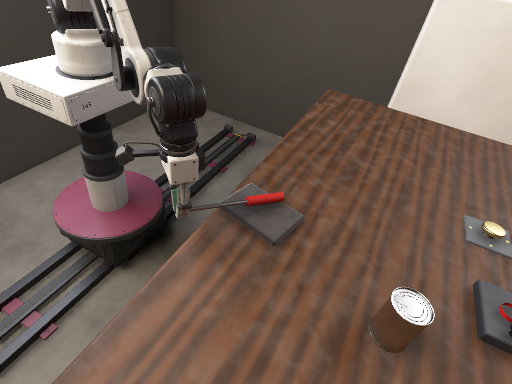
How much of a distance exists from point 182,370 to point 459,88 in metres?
1.766

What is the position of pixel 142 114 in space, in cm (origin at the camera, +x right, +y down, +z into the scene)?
(-97.3, -66.4, 264.1)

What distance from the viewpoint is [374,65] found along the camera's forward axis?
81.46 inches

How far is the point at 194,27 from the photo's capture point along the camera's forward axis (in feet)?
8.196

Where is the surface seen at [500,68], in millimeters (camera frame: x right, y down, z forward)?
(1148, -580, 1447)

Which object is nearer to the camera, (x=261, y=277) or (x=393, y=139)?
(x=261, y=277)

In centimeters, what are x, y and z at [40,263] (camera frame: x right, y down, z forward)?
(-100.6, 33.4, 143.9)

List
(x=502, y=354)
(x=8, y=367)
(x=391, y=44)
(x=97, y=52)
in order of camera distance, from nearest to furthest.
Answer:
(x=502, y=354) → (x=97, y=52) → (x=8, y=367) → (x=391, y=44)

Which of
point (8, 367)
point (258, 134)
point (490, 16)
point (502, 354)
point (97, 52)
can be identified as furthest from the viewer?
point (258, 134)

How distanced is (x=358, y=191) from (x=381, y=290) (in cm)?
33.0

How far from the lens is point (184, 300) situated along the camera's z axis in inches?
22.16

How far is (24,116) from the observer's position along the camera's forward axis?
176.8 centimetres

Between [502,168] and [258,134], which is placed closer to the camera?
[502,168]

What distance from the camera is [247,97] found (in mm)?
2625

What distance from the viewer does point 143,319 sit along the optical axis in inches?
20.71

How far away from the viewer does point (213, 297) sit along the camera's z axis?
1.888ft

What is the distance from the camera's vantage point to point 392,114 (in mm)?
1376

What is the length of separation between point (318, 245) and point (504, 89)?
144.1cm

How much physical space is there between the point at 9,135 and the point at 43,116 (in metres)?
0.217

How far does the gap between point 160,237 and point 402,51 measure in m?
1.861

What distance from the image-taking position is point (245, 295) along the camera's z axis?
1.928 ft

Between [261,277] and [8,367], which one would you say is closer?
[261,277]

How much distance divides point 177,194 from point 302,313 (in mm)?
326
